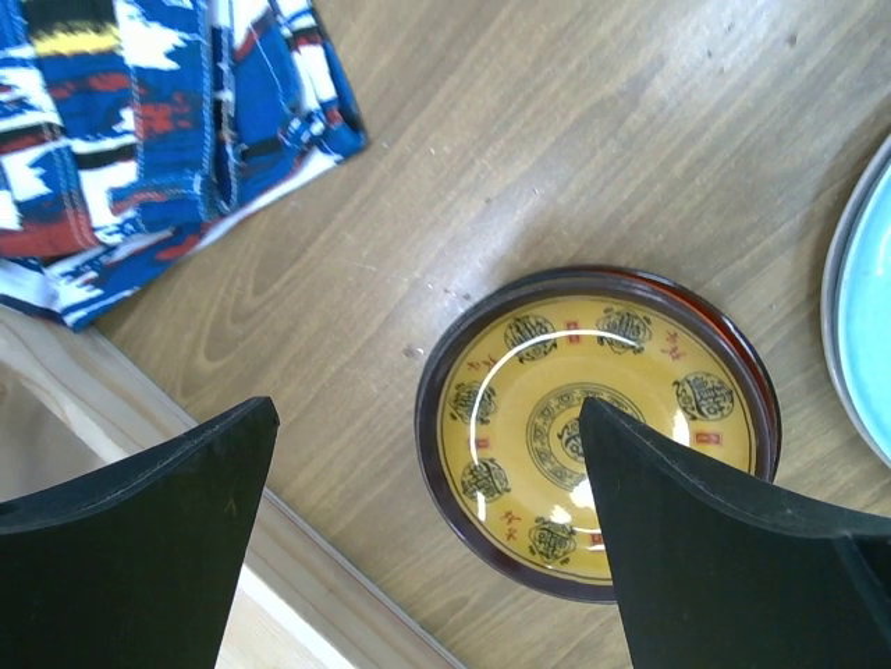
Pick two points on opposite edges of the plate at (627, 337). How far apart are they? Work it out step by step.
Actual size: about 15.5 cm
Edge pixels: (451, 523), (724, 316)
Size in the image = sqrt((724 - 451)^2 + (523 - 316)^2) = 343 px
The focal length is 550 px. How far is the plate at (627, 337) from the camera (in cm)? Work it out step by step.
Depth = focal length * actual size / size in the image = 550 * 15.5 / 343 = 24.9 cm
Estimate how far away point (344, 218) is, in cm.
28.4
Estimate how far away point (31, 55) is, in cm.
25.4
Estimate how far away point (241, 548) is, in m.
0.128
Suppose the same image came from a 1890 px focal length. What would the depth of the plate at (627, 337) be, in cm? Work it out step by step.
Depth = focal length * actual size / size in the image = 1890 * 15.5 / 343 = 85.4 cm
